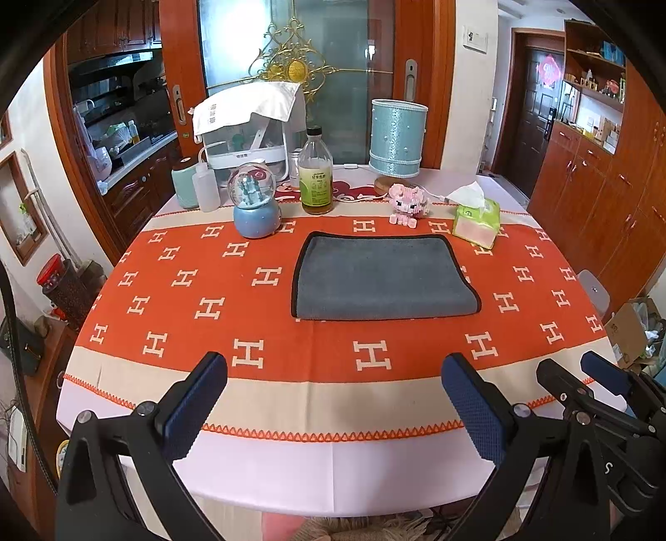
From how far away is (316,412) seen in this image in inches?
11.19

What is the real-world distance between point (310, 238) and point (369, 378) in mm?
261

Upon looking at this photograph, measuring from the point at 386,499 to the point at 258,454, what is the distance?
0.158 m

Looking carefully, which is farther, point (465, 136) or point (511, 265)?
point (465, 136)

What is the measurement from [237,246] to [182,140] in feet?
2.007

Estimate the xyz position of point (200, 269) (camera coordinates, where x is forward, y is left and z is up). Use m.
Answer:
(0.460, 0.260, 0.024)

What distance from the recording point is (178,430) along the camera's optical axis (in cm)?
6.6

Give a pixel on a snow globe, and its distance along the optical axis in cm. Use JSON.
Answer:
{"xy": [255, 204], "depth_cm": 47.3}

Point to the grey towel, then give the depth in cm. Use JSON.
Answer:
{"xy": [383, 279], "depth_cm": 41.4}

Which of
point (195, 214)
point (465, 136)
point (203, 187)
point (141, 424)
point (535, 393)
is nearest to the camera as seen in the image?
point (141, 424)

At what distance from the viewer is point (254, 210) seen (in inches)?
18.57

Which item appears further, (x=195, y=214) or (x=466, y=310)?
(x=195, y=214)

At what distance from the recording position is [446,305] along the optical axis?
366 millimetres

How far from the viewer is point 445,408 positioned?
27.7cm

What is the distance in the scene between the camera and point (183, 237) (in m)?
0.538

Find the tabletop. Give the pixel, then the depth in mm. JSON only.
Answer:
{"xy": [125, 375], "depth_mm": 298}

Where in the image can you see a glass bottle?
(316, 175)

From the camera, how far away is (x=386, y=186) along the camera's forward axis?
24.94 inches

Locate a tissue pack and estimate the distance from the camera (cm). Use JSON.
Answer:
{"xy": [478, 221], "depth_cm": 46.2}

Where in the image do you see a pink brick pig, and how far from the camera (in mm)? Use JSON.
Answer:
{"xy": [406, 204], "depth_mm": 509}

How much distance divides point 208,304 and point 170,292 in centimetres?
10.0

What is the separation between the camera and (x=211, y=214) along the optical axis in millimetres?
600

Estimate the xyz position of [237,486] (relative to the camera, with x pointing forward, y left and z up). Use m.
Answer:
(0.214, 0.110, -0.241)
